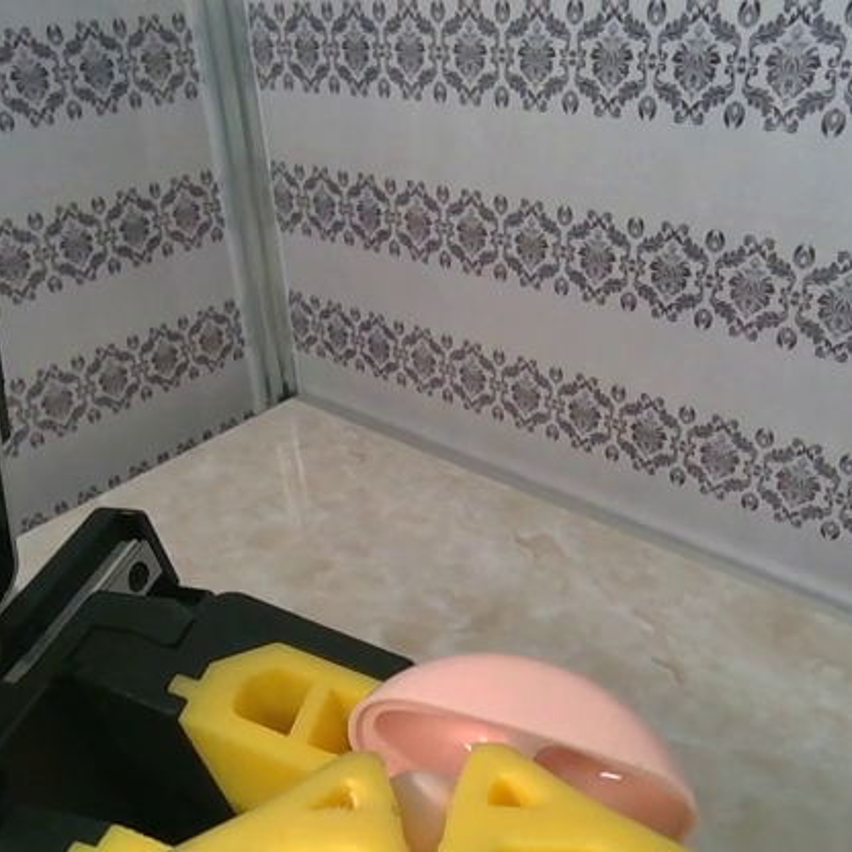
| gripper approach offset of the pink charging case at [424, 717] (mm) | 17 |
